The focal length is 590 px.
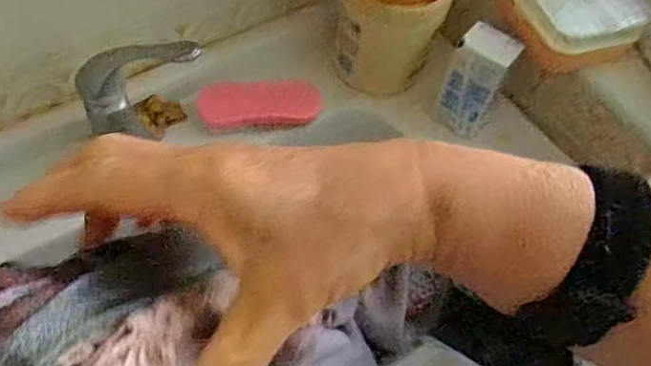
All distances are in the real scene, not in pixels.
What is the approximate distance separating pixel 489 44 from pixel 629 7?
11.9cm

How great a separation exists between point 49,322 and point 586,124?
56.3cm

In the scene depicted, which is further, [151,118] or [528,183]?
[151,118]

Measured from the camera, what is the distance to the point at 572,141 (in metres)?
0.64

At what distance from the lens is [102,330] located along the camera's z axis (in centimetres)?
19.5

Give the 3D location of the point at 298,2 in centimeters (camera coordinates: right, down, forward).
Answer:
(-3.4, -20.3, 69.0)

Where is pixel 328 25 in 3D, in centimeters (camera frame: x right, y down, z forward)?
(-0.1, -17.7, 69.6)

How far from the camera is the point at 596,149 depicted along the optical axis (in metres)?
0.62

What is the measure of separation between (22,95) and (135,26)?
0.15 meters

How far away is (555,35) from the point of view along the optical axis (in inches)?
22.77

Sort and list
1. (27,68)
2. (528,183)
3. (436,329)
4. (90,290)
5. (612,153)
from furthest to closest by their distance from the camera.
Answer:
(612,153) → (27,68) → (436,329) → (528,183) → (90,290)

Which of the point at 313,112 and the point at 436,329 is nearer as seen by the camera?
the point at 436,329

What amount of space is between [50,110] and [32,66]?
0.05 m

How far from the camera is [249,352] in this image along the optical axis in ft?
0.66

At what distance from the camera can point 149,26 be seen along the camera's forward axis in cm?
65.7

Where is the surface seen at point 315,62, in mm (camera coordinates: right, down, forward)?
(-15, -139, 708)

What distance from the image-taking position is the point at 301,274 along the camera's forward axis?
20.5cm

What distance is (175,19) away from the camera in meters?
0.67

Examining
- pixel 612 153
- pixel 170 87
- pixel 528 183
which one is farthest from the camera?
pixel 170 87

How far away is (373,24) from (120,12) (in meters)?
0.27

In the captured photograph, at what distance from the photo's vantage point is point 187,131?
645 mm

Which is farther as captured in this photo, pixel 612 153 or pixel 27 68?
pixel 612 153

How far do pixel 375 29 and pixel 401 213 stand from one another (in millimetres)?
444
